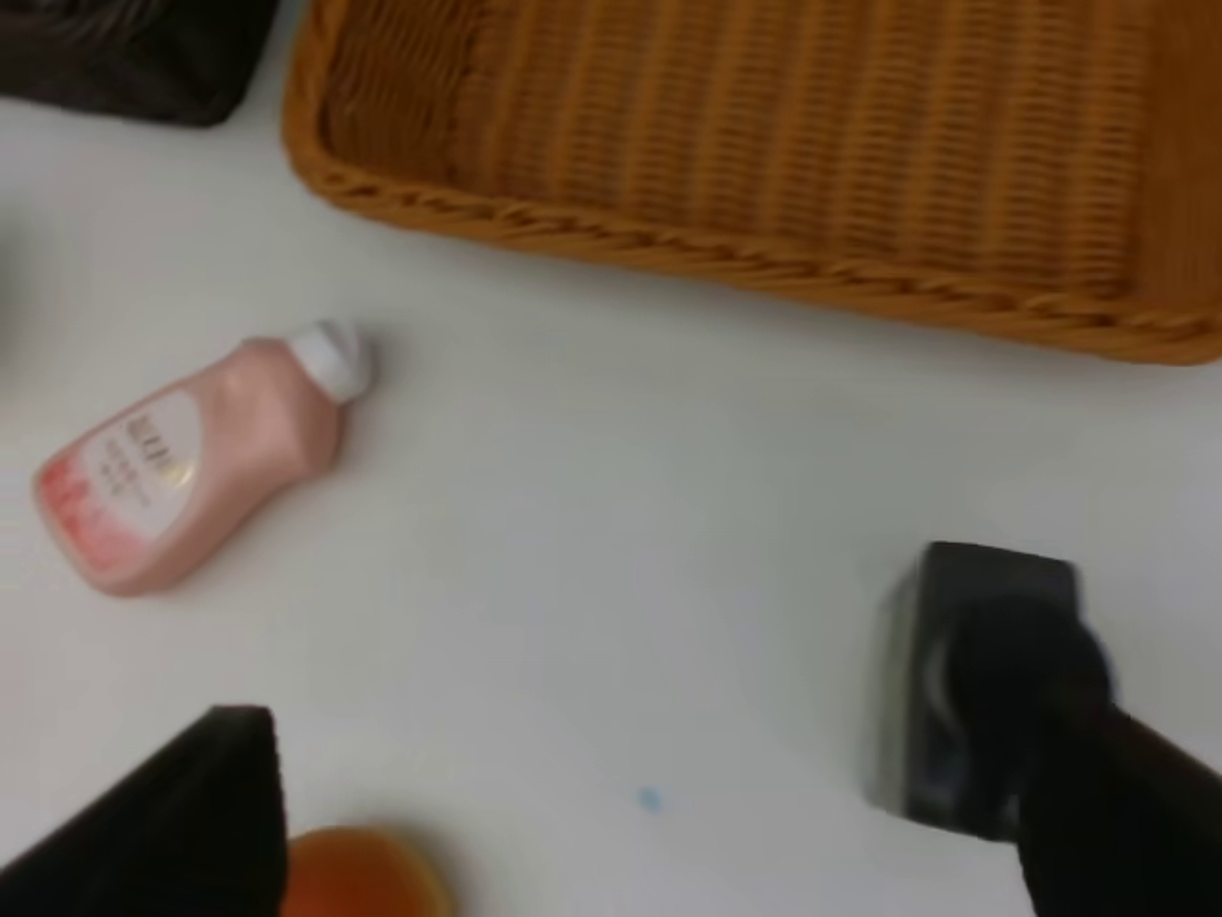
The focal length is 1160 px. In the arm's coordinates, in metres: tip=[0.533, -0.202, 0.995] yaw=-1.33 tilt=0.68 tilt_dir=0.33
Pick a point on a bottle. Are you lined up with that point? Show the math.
Bottle: pixel (146, 495)
Going straight down, the gripper lands at: (656, 784)
Gap right in the image ≈ -0.164 m
Gap up in the image ≈ 0.092 m
Image right, in the arm's axes = (cos(yaw), sin(yaw)) = (cos(-1.33), sin(-1.33)) = (0.238, -0.971)
Image up, in the arm's axes = (-sin(yaw), cos(yaw)) = (0.971, 0.238)
Move = gap right × image right + gap up × image up = -0.164 × (0.238, -0.971) + 0.092 × (0.971, 0.238) = (0.050, 0.181) m
Goal = tip + move = (0.533, -0.202) + (0.050, 0.181) = (0.583, -0.021) m
Distance to move = √(0.050² + 0.181²) = 0.188 m
Lined up (within 0.02 m)? 0.188 ≥ 0.02, so no
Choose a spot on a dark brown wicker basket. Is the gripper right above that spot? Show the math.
Dark brown wicker basket: pixel (172, 62)
Going straight down, the gripper lands at: (656, 784)
Gap right in the image ≈ -0.156 m
Gap up in the image ≈ 0.231 m
Image right, in the arm's axes = (cos(yaw), sin(yaw)) = (cos(-1.33), sin(-1.33)) = (0.238, -0.971)
Image up, in the arm's axes = (-sin(yaw), cos(yaw)) = (0.971, 0.238)
Move = gap right × image right + gap up × image up = -0.156 × (0.238, -0.971) + 0.231 × (0.971, 0.238) = (0.187, 0.206) m
Goal = tip + move = (0.533, -0.202) + (0.187, 0.206) = (0.720, 0.004) m
Distance to move = √(0.187² + 0.206²) = 0.278 m
Lined up (within 0.02 m)? 0.278 ≥ 0.02, so no
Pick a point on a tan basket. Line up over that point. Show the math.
Tan basket: pixel (995, 167)
Going straight down, the gripper lands at: (656, 784)
Gap right in the image ≈ 0.125 m
Gap up in the image ≈ 0.214 m
Image right, in the arm's axes = (cos(yaw), sin(yaw)) = (cos(-1.33), sin(-1.33)) = (0.238, -0.971)
Image up, in the arm's axes = (-sin(yaw), cos(yaw)) = (0.971, 0.238)
Move = gap right × image right + gap up × image up = 0.125 × (0.238, -0.971) + 0.214 × (0.971, 0.238) = (0.238, -0.070) m
Goal = tip + move = (0.533, -0.202) + (0.238, -0.070) = (0.771, -0.272) m
Distance to move = √(0.238² + (-0.070)²) = 0.248 m
Lined up before moving (within 0.02 m)? 0.248 ≥ 0.02, so no
